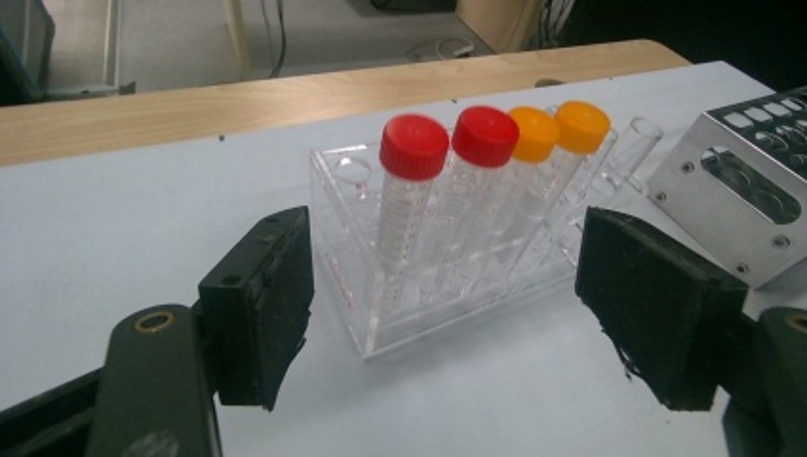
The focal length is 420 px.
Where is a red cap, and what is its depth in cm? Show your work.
Location: (413, 153)
Edges: (381, 139), (446, 155)
Size in pixels = √((446 - 381)² + (155 - 139)²) = 67 px
Real size ≈ 2.3 cm
Depth = focal length × real size / size in pixels = 420 × 2.3 / 67 = 14.4 cm
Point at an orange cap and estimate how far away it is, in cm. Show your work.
Location: (583, 122)
Edges: (557, 116), (603, 139)
Size in pixels = √((603 - 557)² + (139 - 116)²) = 51 px
Real size ≈ 1.9 cm
Depth = focal length × real size / size in pixels = 420 × 1.9 / 51 = 15.6 cm
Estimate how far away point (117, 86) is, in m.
1.437
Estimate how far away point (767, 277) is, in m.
0.264
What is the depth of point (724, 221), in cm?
27.9
